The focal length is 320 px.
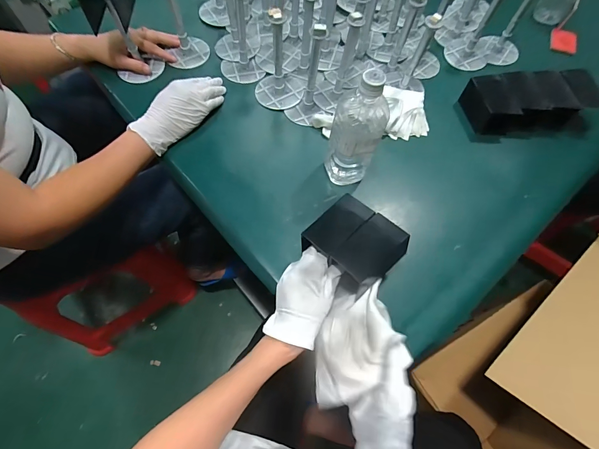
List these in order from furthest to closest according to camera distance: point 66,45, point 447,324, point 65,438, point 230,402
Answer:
point 65,438, point 66,45, point 447,324, point 230,402

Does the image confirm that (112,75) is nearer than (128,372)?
Yes

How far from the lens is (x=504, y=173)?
60.5 centimetres

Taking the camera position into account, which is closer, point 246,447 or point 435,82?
point 246,447

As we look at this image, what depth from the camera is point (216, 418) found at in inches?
14.28

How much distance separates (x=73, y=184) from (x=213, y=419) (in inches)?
15.39

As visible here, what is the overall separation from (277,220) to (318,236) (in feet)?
0.302

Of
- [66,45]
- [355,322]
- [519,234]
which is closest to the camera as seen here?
[355,322]

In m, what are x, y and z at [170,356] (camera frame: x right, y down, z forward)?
(-0.453, 0.464, 1.098)

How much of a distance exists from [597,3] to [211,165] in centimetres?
139.2

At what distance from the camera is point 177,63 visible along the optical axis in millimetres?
669

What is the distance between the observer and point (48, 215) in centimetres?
45.9

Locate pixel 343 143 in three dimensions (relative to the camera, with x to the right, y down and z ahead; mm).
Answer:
(62, -116, 469)

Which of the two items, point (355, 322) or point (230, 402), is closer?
point (230, 402)

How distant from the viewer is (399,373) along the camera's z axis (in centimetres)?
37.0

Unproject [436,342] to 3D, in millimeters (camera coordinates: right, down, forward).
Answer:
(197, 170, 465)

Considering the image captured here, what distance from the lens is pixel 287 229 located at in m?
0.512

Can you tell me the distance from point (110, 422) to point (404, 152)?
120.3cm

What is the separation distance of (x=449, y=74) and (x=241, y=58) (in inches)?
17.69

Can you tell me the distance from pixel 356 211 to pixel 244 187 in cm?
21.0

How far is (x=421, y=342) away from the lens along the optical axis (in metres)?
0.464

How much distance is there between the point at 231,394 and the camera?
378mm

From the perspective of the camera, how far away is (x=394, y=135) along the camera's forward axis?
625 mm
